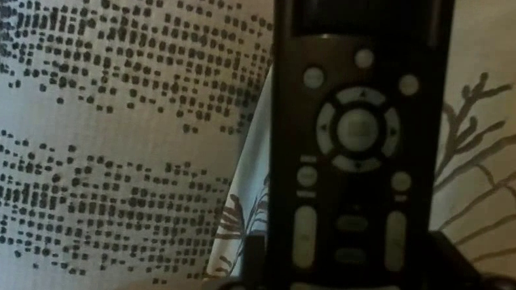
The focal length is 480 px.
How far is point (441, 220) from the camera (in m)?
0.21
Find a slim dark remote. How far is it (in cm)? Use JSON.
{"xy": [363, 17], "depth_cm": 12.6}
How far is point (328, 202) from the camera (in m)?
0.14
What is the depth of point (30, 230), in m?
0.34
